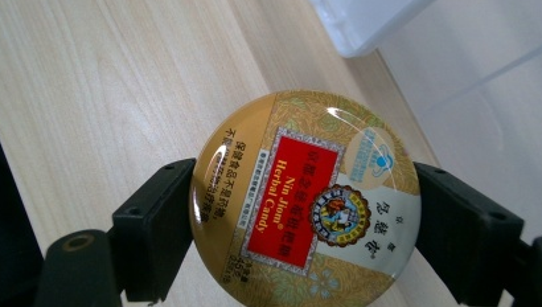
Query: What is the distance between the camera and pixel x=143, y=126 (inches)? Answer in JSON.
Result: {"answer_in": 6}
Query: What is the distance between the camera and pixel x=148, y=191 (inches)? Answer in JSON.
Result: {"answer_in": 3}
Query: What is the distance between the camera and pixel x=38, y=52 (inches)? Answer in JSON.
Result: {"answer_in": 6}
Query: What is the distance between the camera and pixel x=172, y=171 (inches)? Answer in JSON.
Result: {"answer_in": 3}
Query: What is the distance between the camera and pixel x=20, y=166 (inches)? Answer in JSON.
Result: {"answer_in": 6}
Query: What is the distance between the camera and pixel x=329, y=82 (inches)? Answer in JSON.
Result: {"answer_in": 6}
